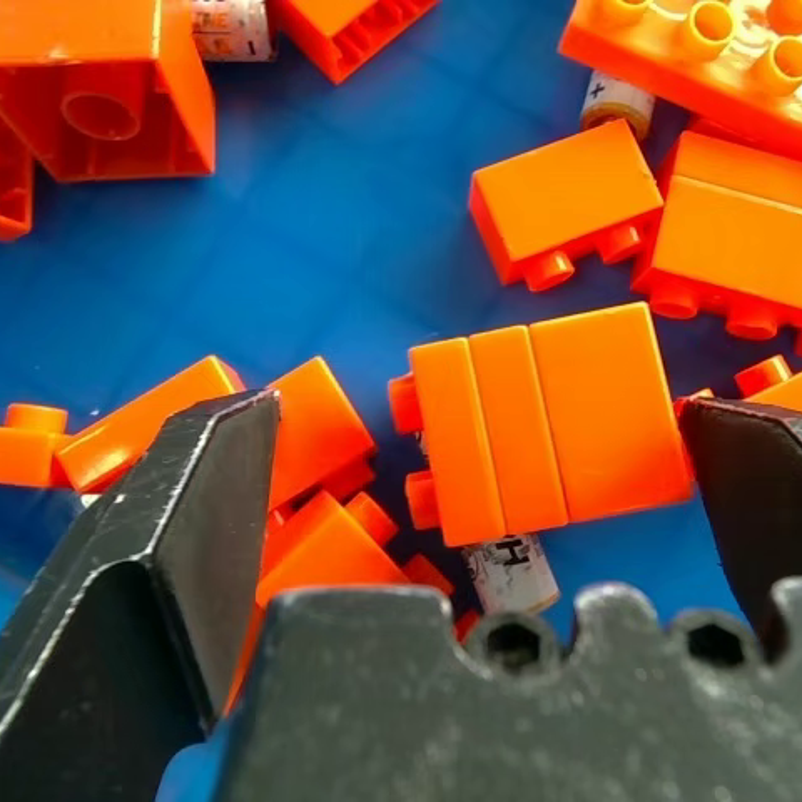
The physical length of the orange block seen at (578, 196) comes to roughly 0.033 metres.
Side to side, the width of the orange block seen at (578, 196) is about 0.021 metres.
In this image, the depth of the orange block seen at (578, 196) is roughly 0.120 metres.
